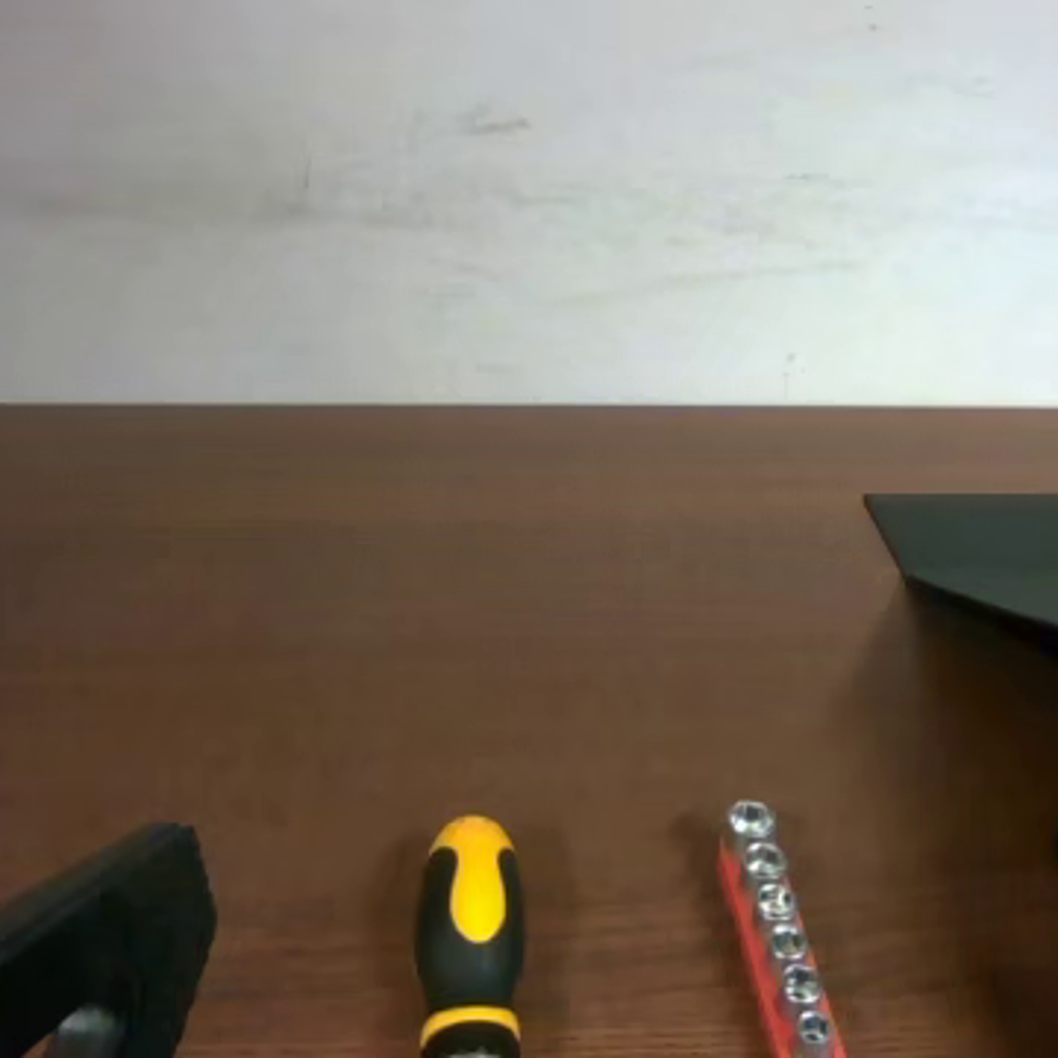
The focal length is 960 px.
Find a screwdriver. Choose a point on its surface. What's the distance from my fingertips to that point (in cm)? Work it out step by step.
Where the fingertips would meet: pixel (657, 869), depth ≈ 9.5 cm
Screwdriver: pixel (471, 921), depth ≈ 25.0 cm
Forward = object depth - fingertip depth = 25.0 - 9.5 = 15.5 cm
Right of the fingertips ≈ -5.0 cm
Down from the fingertips ≈ 6.9 cm
Straight-line distance = √(forward² + right² + down²) = √(15.5² + (-5.0)² + 6.9²) = 17.7 cm
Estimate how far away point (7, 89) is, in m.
0.495
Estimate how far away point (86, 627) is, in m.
0.396
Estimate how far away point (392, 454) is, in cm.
54.6
